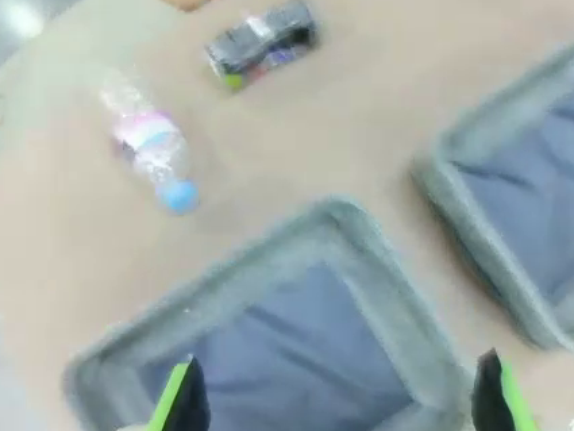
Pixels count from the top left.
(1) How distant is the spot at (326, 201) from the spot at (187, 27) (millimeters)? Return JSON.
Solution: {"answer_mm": 285}
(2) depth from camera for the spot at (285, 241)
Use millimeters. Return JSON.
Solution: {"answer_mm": 419}
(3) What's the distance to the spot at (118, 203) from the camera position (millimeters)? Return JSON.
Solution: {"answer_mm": 475}
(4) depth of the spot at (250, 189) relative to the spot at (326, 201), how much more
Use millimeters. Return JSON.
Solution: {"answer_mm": 99}
